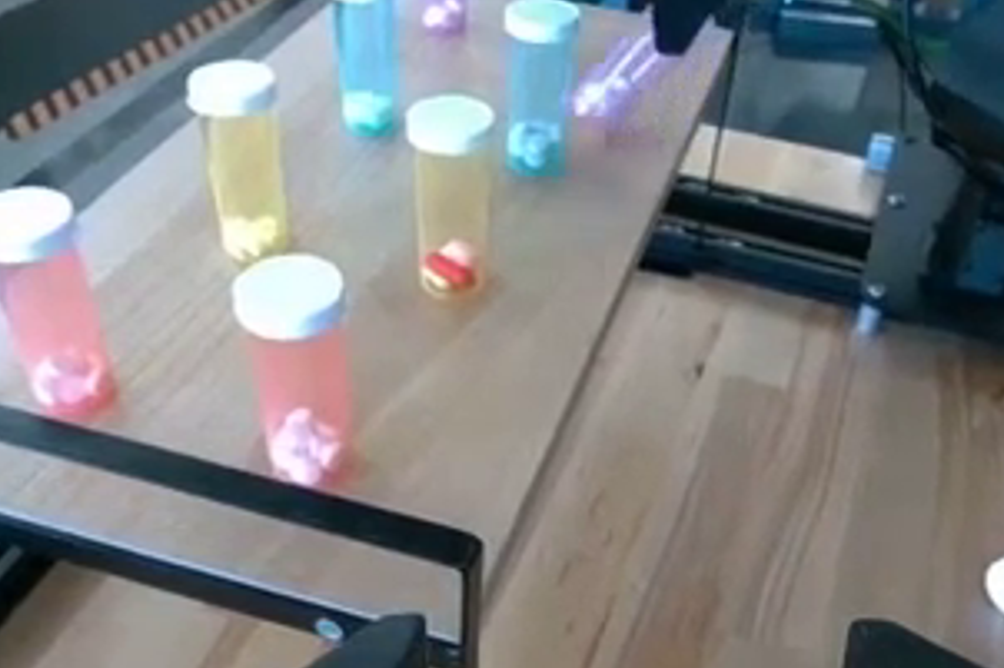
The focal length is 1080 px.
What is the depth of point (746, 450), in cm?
53.6
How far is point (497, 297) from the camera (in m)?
0.365
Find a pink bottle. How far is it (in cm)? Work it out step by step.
Location: (290, 290)
Endpoints: (258, 373), (348, 367)
Span in pixels = sqrt((348 - 258)^2 + (373 - 367)^2) = 90 px
Physical span: about 2.2 cm
Distance from the camera = focal length * physical span / span in pixels = 1080 * 2.2 / 90 = 26.4 cm
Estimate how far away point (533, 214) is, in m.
0.402
